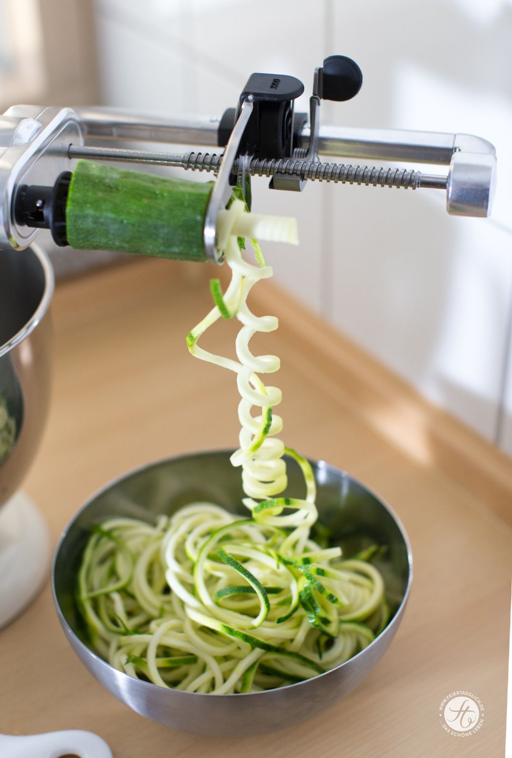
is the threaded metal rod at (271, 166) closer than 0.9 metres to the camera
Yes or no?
Yes.
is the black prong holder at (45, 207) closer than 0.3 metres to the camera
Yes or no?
No.
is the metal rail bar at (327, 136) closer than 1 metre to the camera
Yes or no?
Yes.
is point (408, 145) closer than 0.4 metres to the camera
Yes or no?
No.
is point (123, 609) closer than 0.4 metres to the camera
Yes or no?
No.
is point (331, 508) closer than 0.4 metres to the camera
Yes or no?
No.
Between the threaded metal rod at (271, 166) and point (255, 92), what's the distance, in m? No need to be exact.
0.04 metres.
